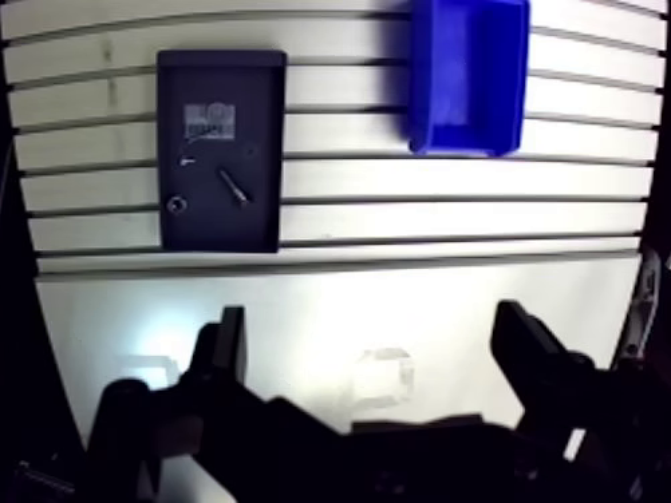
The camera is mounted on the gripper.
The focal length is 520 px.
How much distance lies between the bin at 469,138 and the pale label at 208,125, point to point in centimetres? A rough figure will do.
27
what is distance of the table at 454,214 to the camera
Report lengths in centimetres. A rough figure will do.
58
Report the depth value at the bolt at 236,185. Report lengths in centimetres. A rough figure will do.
52
